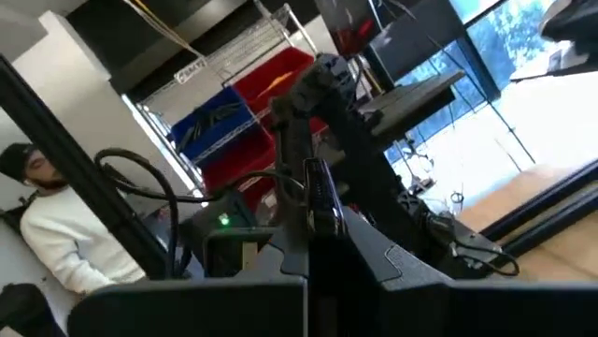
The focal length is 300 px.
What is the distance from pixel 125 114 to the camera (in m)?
2.57

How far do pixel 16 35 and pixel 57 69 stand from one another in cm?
34.5

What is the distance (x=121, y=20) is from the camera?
2.88 m

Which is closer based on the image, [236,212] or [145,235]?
[236,212]

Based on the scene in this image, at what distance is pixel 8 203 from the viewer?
5.737 feet

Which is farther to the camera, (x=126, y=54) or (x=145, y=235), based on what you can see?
(x=126, y=54)

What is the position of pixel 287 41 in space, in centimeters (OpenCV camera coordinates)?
(-13.2, -127.5, 302.4)

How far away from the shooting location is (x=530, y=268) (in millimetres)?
436

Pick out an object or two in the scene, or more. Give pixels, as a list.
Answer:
- seated person [55, 239]

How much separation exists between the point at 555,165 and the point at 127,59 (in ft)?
10.93

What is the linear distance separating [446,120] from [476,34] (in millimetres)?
991

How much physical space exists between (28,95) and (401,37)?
11.423 feet

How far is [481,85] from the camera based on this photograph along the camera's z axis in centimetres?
331.5

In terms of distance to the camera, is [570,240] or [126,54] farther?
[126,54]

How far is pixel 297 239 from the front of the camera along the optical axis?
78mm

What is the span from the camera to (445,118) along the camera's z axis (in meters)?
3.30

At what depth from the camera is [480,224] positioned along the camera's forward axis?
57.0 centimetres

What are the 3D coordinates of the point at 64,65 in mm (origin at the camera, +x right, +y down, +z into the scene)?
(-1984, -867, 2521)
